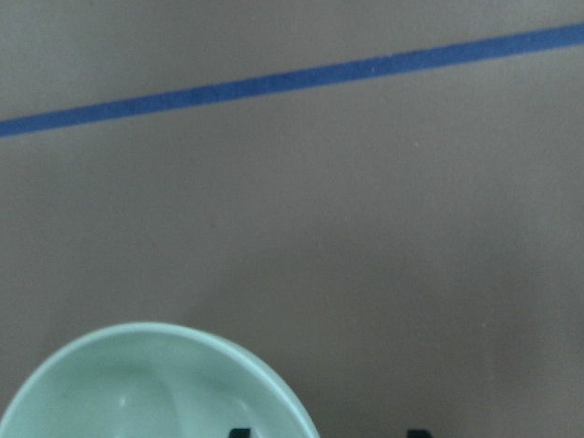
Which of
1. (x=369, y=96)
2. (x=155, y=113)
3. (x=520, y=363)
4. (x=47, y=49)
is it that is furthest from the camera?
(x=47, y=49)

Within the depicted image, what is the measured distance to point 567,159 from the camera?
19.0cm

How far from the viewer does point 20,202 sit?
0.25m

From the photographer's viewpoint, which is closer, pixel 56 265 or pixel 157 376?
pixel 157 376

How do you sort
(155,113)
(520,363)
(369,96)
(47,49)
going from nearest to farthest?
(520,363), (369,96), (155,113), (47,49)

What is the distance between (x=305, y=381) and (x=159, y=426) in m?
0.07

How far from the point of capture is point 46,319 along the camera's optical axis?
23.4cm

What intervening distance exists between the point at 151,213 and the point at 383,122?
0.13m

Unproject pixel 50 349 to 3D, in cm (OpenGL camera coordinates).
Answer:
(-13.0, -7.0, -23.1)

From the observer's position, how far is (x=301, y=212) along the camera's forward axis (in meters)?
0.21

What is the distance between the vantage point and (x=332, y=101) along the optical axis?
0.22m

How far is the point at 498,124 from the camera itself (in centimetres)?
19.8

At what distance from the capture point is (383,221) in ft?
0.67

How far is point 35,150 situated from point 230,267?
13.9 centimetres

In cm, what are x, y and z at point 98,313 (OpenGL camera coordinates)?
(-10.2, -5.0, -22.8)

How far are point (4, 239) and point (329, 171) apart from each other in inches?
7.49

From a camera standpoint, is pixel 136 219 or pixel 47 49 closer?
pixel 136 219

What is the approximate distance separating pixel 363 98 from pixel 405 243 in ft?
0.24

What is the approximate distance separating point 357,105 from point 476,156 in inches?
2.41

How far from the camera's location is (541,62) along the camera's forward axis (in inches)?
7.77

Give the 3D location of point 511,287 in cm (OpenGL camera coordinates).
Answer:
(9.6, -3.0, -18.8)

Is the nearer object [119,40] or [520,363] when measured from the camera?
[520,363]

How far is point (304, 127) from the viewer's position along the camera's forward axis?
21.7cm
